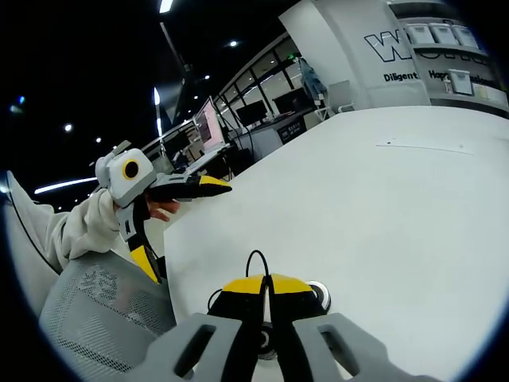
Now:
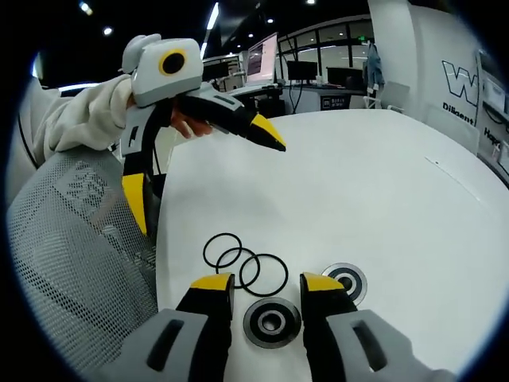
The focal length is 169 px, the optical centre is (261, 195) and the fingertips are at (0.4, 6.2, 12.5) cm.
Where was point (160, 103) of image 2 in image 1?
[136, 200]
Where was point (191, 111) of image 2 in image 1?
[160, 198]
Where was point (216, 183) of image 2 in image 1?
[205, 253]
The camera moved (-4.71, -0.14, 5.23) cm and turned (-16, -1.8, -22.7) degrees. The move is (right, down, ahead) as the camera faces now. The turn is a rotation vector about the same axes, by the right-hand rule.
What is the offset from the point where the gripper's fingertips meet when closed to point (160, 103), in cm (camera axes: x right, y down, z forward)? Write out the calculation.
Same point in image 1: (136, 200)
Lens distortion: too large to triangulate
Depth ≈ 13.6 cm
Right of the camera ≈ -10.8 cm
Down from the camera ≈ -9.8 cm
From the fingertips = (right, down, depth) − fingertips = (-10.8, -9.8, 13.6) − (0.4, 6.2, 12.5) = (-11.2, -16.0, 1.1) cm
Is that point where the fingertips would close? no
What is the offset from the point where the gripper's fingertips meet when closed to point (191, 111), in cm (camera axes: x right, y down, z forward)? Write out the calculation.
Same point in image 1: (160, 198)
Lens distortion: too large to triangulate
Depth ≈ 16.5 cm
Right of the camera ≈ -8.1 cm
Down from the camera ≈ -9.6 cm
From the fingertips = (right, down, depth) − fingertips = (-8.1, -9.6, 16.5) − (0.4, 6.2, 12.5) = (-8.5, -15.8, 4.0) cm
Is that point where the fingertips would close? no
